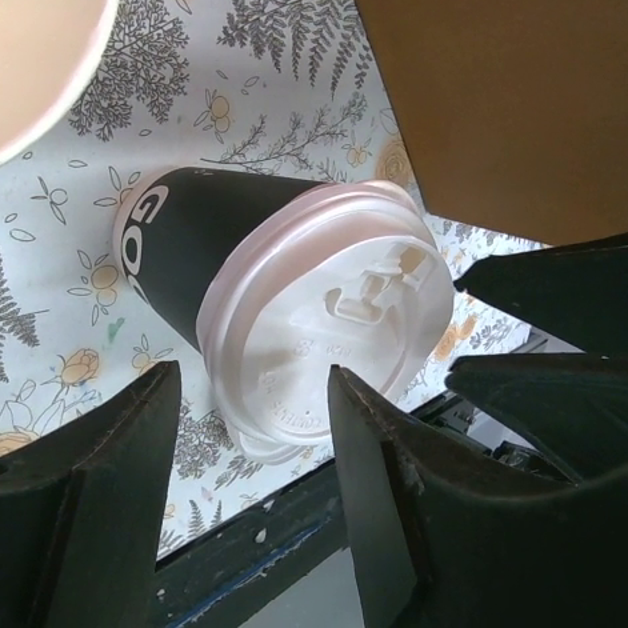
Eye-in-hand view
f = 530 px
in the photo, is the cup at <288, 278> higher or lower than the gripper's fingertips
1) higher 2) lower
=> 1
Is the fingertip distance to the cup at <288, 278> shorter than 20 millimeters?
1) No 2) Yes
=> 1
